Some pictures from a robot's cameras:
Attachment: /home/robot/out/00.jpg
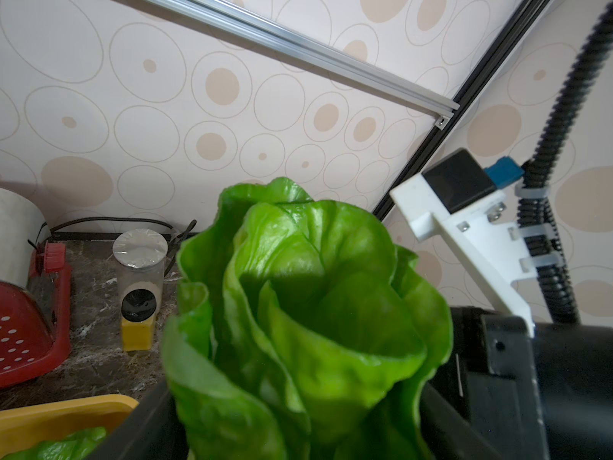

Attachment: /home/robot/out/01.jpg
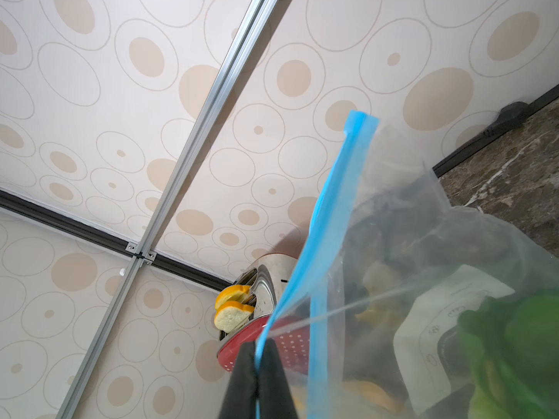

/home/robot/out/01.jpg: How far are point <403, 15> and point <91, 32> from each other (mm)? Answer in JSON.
{"answer_mm": 480}
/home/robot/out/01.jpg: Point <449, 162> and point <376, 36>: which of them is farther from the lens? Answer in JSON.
{"answer": "point <449, 162>"}
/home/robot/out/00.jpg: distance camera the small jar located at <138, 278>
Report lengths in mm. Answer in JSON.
{"answer_mm": 352}
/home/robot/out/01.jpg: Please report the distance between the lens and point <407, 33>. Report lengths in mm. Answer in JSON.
{"answer_mm": 401}
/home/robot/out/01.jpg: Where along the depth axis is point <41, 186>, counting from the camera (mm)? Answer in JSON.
{"answer_mm": 621}
